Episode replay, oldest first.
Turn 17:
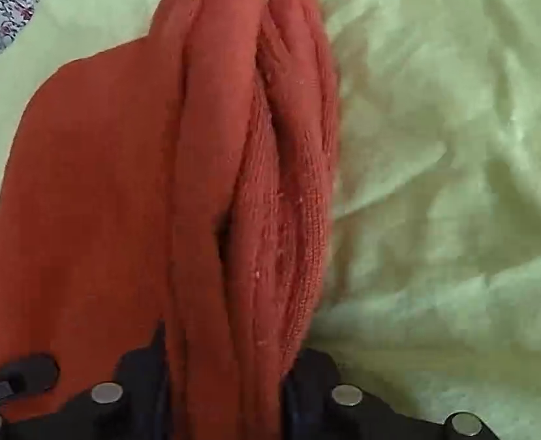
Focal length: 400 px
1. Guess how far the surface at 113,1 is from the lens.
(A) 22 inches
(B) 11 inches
B
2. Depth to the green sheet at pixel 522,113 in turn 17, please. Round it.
4 inches
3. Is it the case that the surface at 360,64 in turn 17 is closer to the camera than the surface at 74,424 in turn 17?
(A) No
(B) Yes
A
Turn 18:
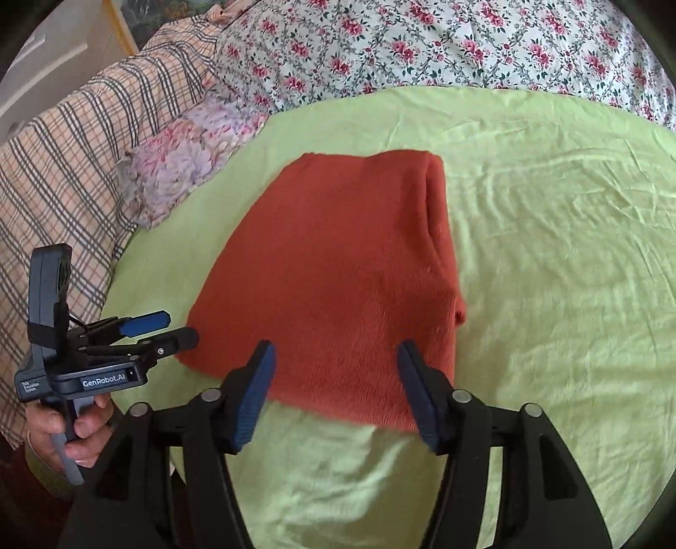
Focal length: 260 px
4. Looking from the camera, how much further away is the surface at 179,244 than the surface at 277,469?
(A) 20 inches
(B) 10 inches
B
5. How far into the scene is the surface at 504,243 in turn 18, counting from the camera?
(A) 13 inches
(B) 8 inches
B
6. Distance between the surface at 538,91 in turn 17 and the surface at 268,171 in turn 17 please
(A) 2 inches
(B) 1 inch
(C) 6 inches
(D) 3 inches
D
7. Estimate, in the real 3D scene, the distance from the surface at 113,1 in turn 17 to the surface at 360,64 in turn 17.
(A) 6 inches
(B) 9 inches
B
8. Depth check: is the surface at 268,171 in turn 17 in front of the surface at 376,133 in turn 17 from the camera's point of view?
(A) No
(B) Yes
B
